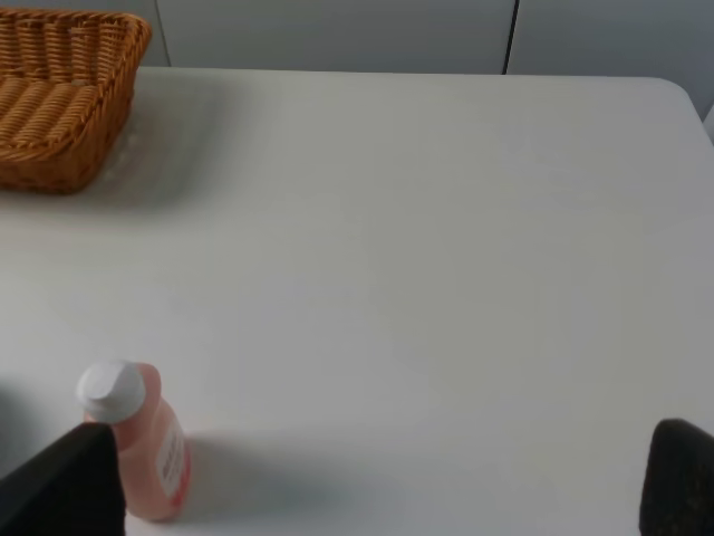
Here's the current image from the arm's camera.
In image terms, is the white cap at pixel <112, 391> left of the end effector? Yes.
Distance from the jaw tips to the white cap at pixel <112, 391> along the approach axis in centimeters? 15.5 centimetres.
